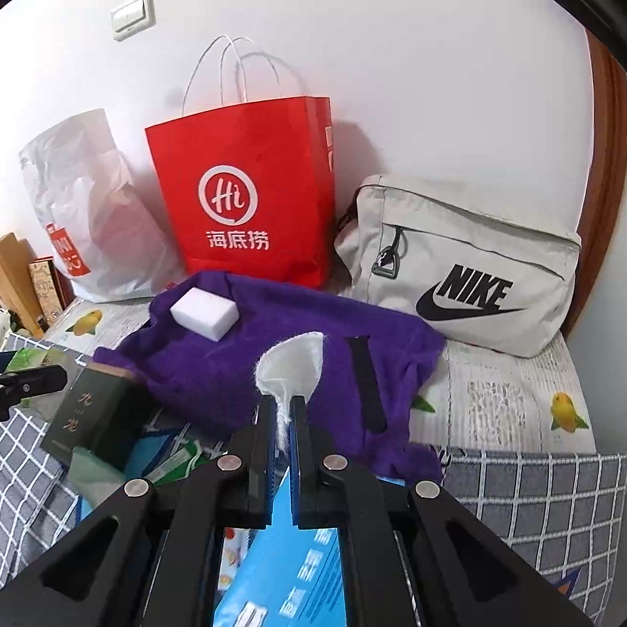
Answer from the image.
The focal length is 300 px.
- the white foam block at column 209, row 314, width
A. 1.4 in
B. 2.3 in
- B
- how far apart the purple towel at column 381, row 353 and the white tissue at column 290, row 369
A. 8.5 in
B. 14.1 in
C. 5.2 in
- A
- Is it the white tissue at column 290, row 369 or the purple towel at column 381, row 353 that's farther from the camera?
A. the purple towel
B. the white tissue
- A
